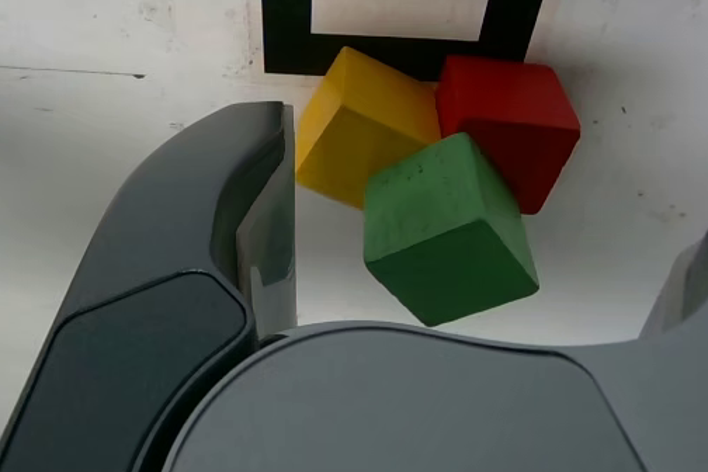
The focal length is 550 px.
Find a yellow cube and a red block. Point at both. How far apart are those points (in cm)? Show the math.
Yellow cube: at (370, 114), depth ≈ 18.0 cm
Red block: at (513, 107), depth ≈ 17.8 cm
Gap across the image ≈ 4.6 cm
Depth gap = 18.0 − 17.8 = 0.2 cm
Distance = √(gap across the image² + depth gap²) = √(4.6² + 0.2²) = 4.6 cm
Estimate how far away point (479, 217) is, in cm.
15.0
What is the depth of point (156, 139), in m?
0.249
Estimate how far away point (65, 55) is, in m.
0.224
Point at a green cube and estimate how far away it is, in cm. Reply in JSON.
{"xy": [448, 247], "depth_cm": 15.9}
